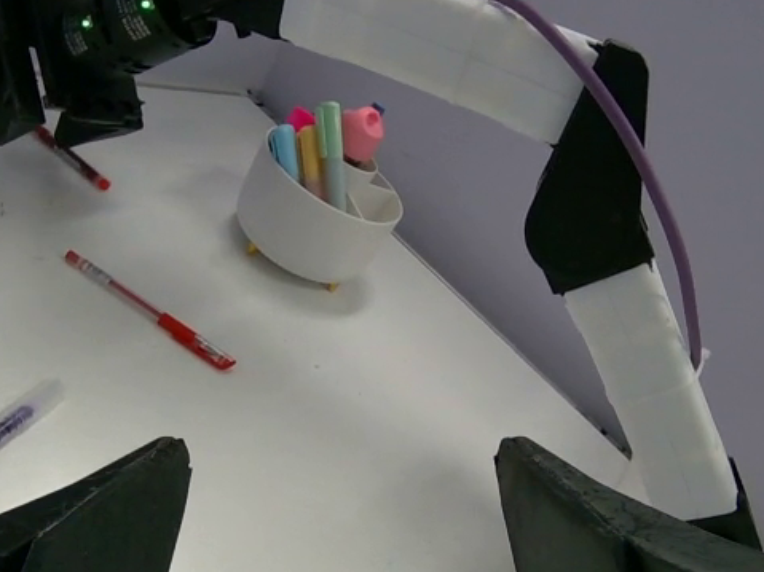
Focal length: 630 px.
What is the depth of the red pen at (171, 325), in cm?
46.8
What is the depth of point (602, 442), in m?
0.72
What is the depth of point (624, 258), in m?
0.36
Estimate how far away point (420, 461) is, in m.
0.52
